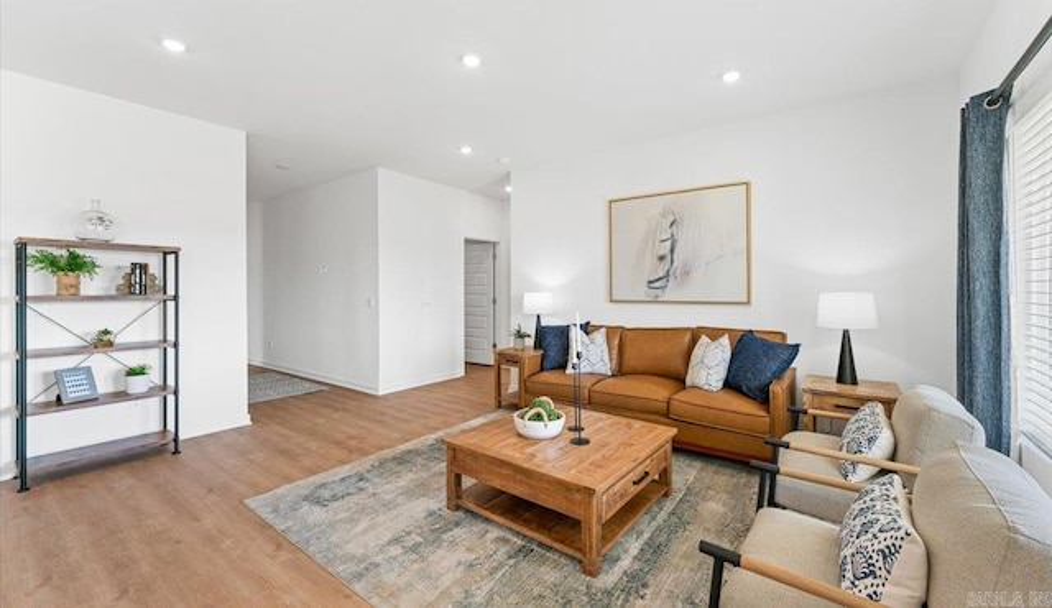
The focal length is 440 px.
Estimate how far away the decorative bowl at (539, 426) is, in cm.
245.7
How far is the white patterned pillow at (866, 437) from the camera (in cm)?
199.8
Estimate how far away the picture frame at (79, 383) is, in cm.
310.5
